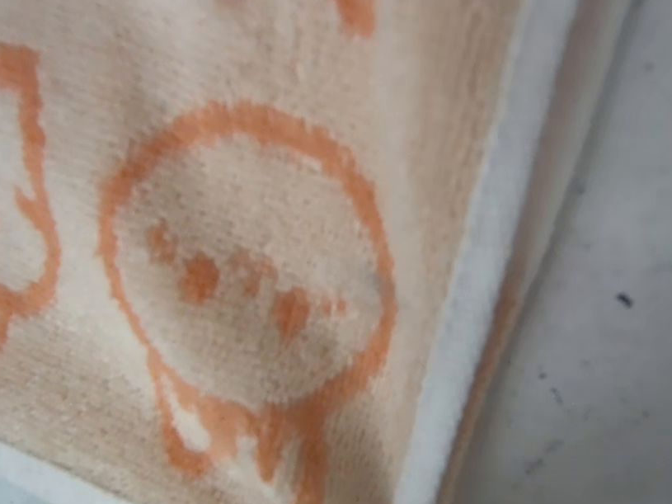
Could you estimate how far the surface at <454, 94> is from the camera? -> 76 mm
I'm trying to tell which is farther from the camera, the surface at <249, 216> or the surface at <2, 284>. -> the surface at <2, 284>
Let me know the depth of the surface at <323, 297>. -> 89 mm
